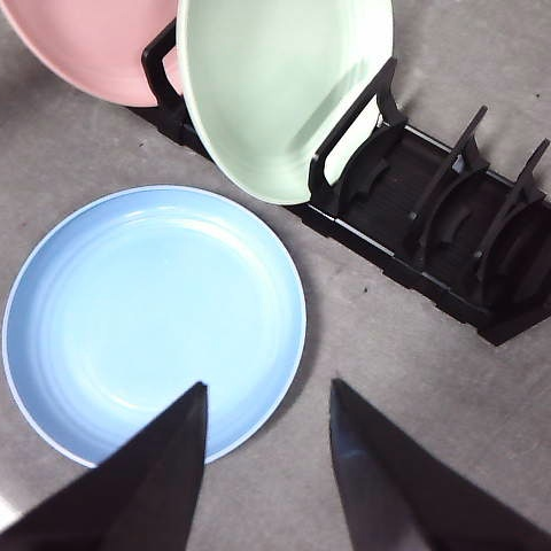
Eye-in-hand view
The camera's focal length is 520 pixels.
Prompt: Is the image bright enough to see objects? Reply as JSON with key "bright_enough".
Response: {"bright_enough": true}

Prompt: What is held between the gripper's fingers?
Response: Nothing is held between the gripper's fingers.

Prompt: Quick check: fingertips to the blue plate near (154, 320), along the approach axis, how far?
Response: ~23.0 cm

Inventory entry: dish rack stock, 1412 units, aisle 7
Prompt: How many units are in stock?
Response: There are 1412 units in stock.

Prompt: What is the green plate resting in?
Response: The black rack

